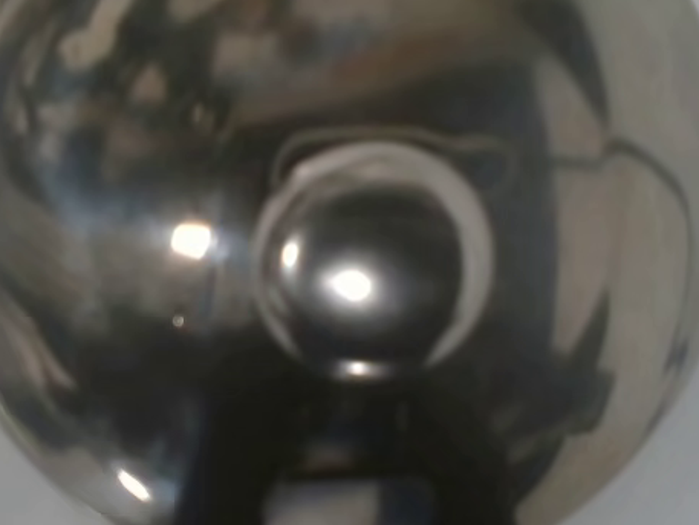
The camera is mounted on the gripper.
Q1. Does the surface at (17, 476) lie beyond 0.53 meters of the camera?
A1. nope

Q2. What's the z-distance of the surface at (626, 496) from the camera, in m? Number only.
A2. 0.464

Q3. depth from camera for the surface at (679, 507)
[m] Number only.
A3. 0.445

Q4. If I'm looking through this camera, how far away is the surface at (655, 487), in m? Number only.
A4. 0.452

